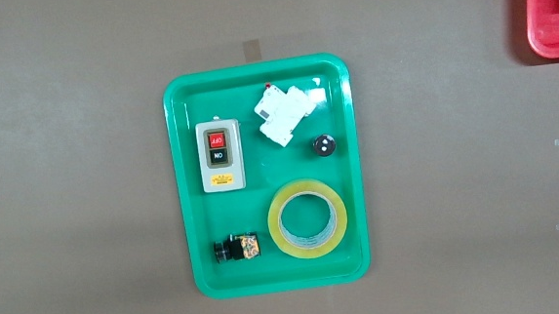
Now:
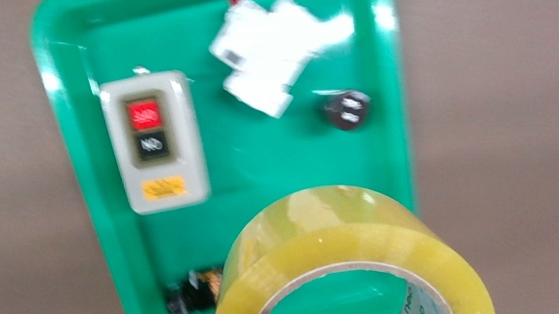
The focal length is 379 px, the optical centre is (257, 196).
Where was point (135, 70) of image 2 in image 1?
[213, 117]
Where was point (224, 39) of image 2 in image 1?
[261, 105]
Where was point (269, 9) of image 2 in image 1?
[286, 91]
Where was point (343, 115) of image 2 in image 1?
[322, 148]
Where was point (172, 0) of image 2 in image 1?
[235, 83]
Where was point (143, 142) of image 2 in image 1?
[214, 154]
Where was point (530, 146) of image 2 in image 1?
[440, 175]
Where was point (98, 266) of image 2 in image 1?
[176, 227]
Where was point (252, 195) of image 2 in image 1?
[270, 192]
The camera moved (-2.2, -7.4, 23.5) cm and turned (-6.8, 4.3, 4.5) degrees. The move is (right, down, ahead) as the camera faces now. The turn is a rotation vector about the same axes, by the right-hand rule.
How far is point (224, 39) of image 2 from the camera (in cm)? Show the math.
Match in image 1: (261, 105)
Lens distortion: small
Corrected for the turn = (261, 105) rotated by (6.8, -4.3, -4.5) degrees = (223, 57)
Shift in y = 57 − 39 = 18 px
Pixels from centre = 57 − 196 = -139 px
Depth = (focal length × move down − pixels from centre × move ahead) / shift = (379 × (-7.4) − (-139) × 23.5) / 18 = (-2804.6 − (-3266.5)) / 18 = 461.9 / 18 = 25.7 cm
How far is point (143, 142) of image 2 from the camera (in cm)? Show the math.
Match in image 1: (214, 154)
Lens distortion: small
Corrected for the turn = (214, 154) rotated by (6.8, -4.3, -4.5) degrees = (179, 112)
Shift in x = 179 − 143 = 36 px
Pixels from centre = 179 − 257 = -78 px
Depth = (focal length × move right − pixels from centre × move ahead) / shift = (379 × (-2.2) − (-78) × 23.5) / 36 = (-833.8 − (-1833)) / 36 = 999.2 / 36 = 27.8 cm
